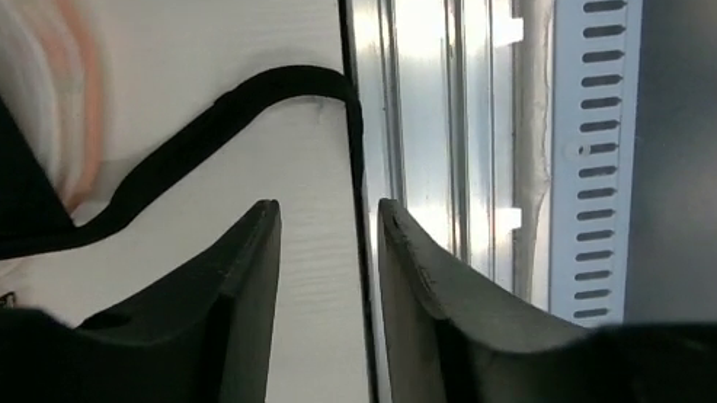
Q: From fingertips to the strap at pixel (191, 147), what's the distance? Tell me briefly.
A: 12.3 centimeters in a straight line.
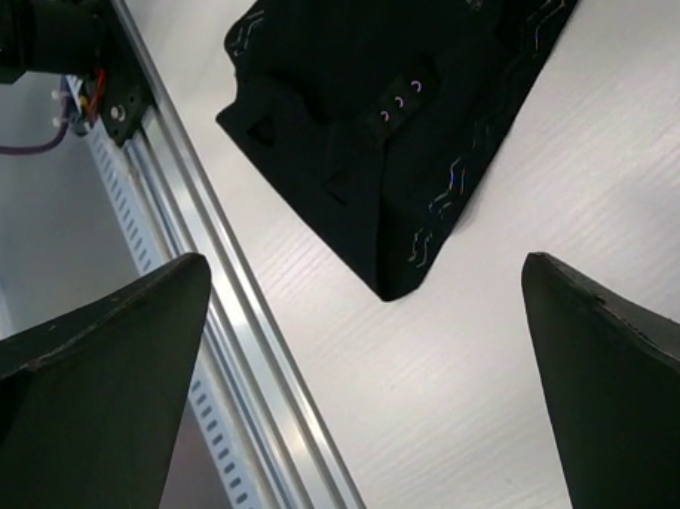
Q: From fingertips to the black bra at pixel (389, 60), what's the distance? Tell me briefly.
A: 14.5 centimeters in a straight line.
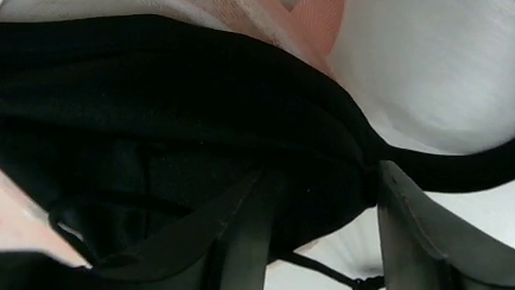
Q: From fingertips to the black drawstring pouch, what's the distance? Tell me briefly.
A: 6.3 centimeters in a straight line.
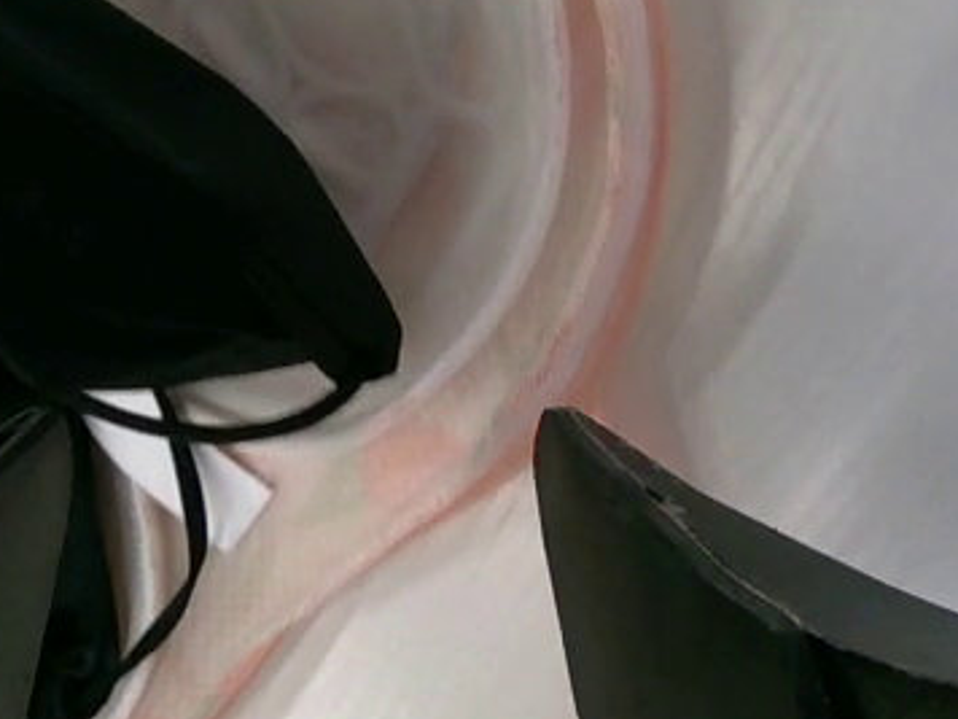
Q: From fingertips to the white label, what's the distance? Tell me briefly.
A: 8.9 centimeters in a straight line.
